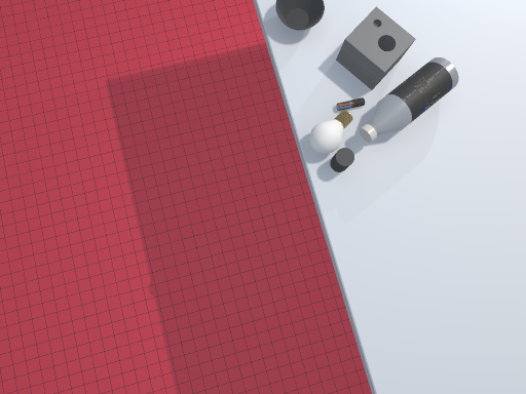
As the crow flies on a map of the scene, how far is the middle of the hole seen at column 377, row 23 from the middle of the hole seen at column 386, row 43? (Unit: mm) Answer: 40
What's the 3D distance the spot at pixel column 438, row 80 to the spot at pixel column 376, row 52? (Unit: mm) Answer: 115
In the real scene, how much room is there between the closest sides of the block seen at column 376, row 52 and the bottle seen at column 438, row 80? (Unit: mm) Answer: 28
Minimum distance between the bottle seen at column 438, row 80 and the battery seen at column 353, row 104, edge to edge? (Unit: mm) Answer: 21
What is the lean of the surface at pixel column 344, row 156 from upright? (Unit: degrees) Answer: 90
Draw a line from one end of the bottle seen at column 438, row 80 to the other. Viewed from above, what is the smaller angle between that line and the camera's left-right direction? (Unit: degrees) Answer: 39
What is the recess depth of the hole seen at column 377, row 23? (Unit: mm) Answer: 8
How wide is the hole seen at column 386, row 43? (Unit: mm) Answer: 31
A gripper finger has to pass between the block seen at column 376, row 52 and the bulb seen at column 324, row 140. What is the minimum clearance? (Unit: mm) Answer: 82
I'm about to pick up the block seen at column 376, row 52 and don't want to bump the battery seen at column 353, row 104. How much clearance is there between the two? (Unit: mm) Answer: 28
